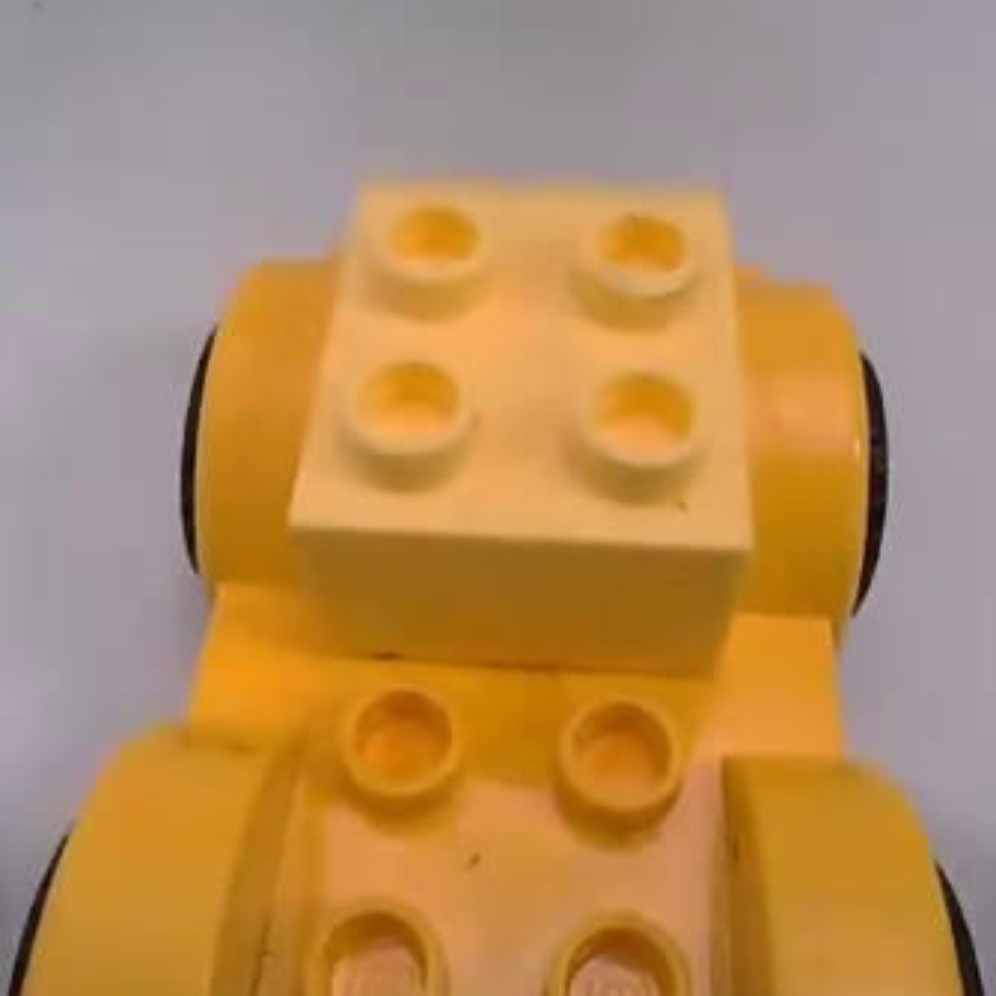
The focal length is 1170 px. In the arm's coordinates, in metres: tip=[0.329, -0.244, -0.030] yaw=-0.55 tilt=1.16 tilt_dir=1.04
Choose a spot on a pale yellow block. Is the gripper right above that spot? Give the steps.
Pale yellow block: pixel (518, 590)
Where the gripper would land: (530, 839)
Offset right in the picture ≈ 0.000 m
Offset up in the picture ≈ 0.011 m
Picture right, in the arm's axes = (cos(yaw), sin(yaw)) = (cos(-0.55), sin(-0.55)) = (0.853, -0.523)
Picture up, in the arm's axes = (-sin(yaw), cos(yaw)) = (0.523, 0.853)
Move = offset right * picture right + offset up * picture up = 0.000 * (0.853, -0.523) + 0.011 * (0.523, 0.853) = (0.006, 0.009) m
Goal = tip + move = (0.329, -0.244) + (0.006, 0.009) = (0.335, -0.235) m
Length of the move = sqrt(0.006^2 + 0.009^2) = 0.011 m
Lined up (within 0.02 m)? 0.011 < 0.02, so yes
